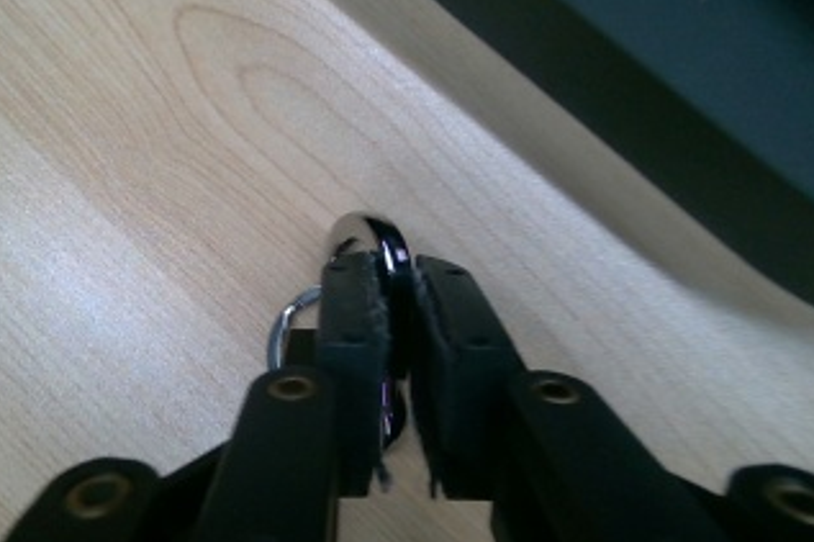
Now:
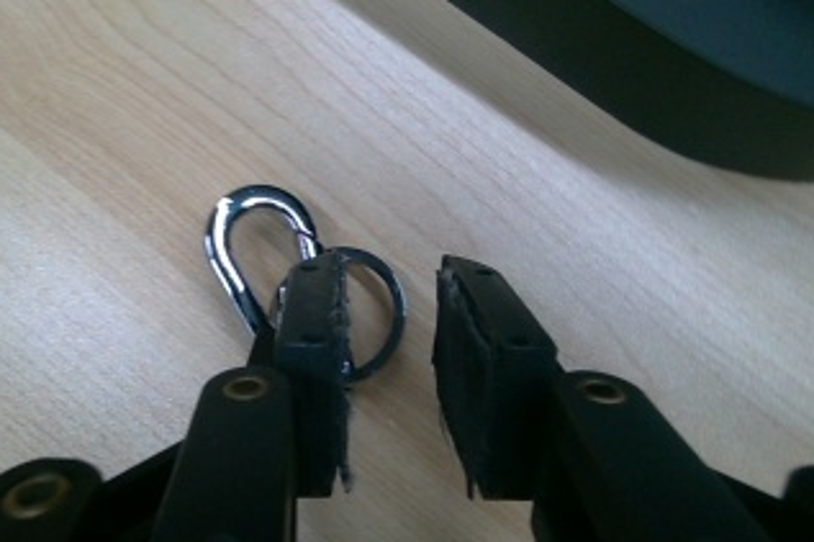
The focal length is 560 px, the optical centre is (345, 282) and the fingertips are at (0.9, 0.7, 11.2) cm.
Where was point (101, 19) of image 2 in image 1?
[209, 106]
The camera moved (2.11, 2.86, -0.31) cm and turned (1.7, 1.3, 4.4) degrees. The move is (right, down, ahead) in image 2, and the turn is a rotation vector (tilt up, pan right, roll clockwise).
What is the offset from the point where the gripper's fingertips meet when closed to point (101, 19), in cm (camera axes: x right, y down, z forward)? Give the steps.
Same point in image 1: (209, 106)
Lens distortion: small
Corrected for the turn = (209, 106) rotated by (-1.7, -1.3, -4.4) degrees = (184, 134)
Disparity in y = 134 - 19 = 115 px
Pixels from centre = 134 - 282 = -148 px
Depth = (focal length * move down - pixels from centre * move ahead) / disparity = (560 * 2.86 - (-148) * (-0.31)) / 115 = (1601.6 - 45.88) / 115 = 1555.72 / 115 = 13.5 cm
Right of the camera = (x - centre x) * depth / focal length = (101 - 345) * 13.5 / 560 = -5.9 cm
Down from the camera = (y - centre y) * depth / focal length = (19 - 282) * 13.5 / 560 = -6.3 cm
Offset = (right, down, depth) - fingertips = (-5.9, -6.3, 13.5) - (0.9, 0.7, 11.2) = (-6.8, -7.0, 2.3) cm
Between the fingers? no
